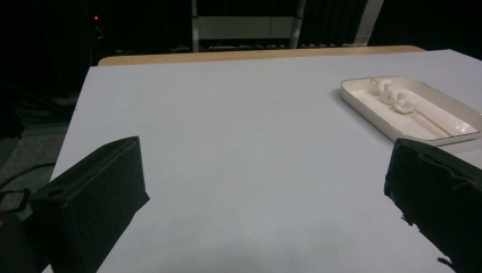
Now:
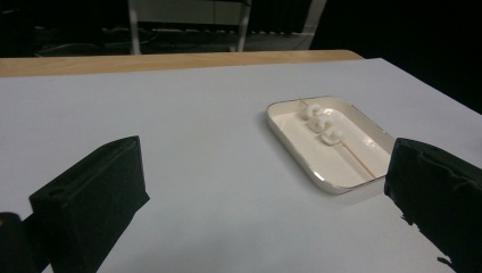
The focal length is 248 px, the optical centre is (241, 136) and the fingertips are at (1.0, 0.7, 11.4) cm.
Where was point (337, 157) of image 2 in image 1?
[413, 123]
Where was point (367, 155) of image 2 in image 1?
[444, 120]
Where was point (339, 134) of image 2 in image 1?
[413, 102]
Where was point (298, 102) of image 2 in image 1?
[369, 80]
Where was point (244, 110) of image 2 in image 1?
[318, 89]
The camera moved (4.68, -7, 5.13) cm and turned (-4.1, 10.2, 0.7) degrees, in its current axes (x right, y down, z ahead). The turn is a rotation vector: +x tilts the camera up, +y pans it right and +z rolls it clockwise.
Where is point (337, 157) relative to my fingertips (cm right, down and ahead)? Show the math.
Match in image 1: (413, 123)
Lens distortion: small
Without the rotation = (413, 123) rotated by (4.1, -10.2, -0.7) degrees = (355, 106)
Disparity in y = 106 - 157 = -51 px
Pixels from centre = 106 - 136 = -30 px
Depth = (focal length * move down - pixels from centre * move ahead) / disparity = (248 * (-7) - (-30) * 5.13) / (-51) = (-1736 - (-153.9)) / (-51) = -1582.1 / (-51) = 31.0 cm
Right of the camera = (x - centre x) * depth / focal length = (337 - 241) * 31.0 / 248 = 12.0 cm
Down from the camera = (y - centre y) * depth / focal length = (157 - 136) * 31.0 / 248 = 2.6 cm
Offset = (right, down, depth) - fingertips = (12.0, 2.6, 31.0) - (1.0, 0.7, 11.4) = (11.0, 1.9, 19.6) cm
Between the fingers? no
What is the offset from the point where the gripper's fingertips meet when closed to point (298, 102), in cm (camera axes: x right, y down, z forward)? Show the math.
Match in image 1: (369, 80)
Lens distortion: small
Without the rotation = (369, 80) rotated by (4.1, -10.2, -0.7) degrees = (318, 64)
Disparity in y = 64 - 102 = -38 px
Pixels from centre = 64 - 136 = -72 px
Depth = (focal length * move down - pixels from centre * move ahead) / disparity = (248 * (-7) - (-72) * 5.13) / (-38) = (-1736 - (-369.36)) / (-38) = -1366.64 / (-38) = 36.0 cm
Right of the camera = (x - centre x) * depth / focal length = (298 - 241) * 36.0 / 248 = 8.3 cm
Down from the camera = (y - centre y) * depth / focal length = (102 - 136) * 36.0 / 248 = -4.9 cm
Offset = (right, down, depth) - fingertips = (8.3, -4.9, 36.0) - (1.0, 0.7, 11.4) = (7.3, -5.6, 24.6) cm
Between the fingers? no
